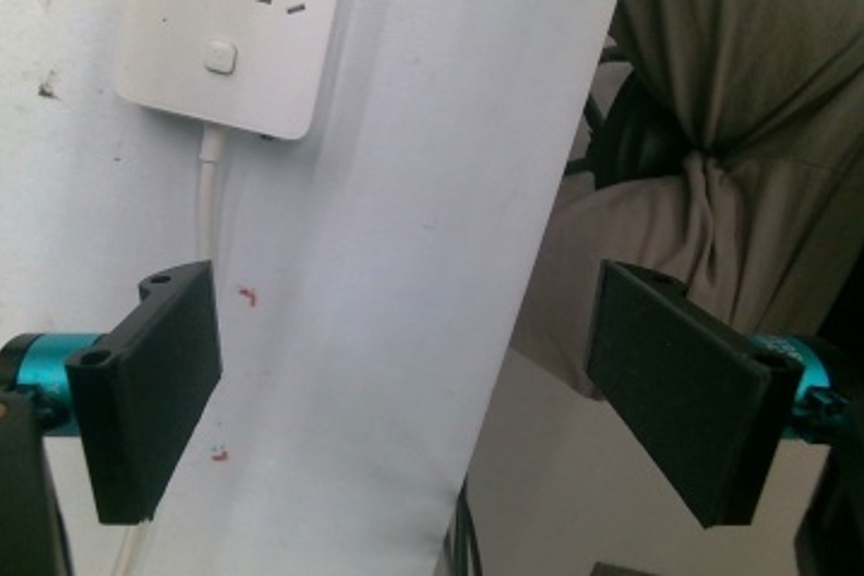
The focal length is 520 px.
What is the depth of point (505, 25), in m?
0.253
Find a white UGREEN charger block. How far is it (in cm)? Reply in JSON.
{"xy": [222, 58], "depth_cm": 21.9}
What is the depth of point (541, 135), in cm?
26.8
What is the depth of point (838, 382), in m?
0.075
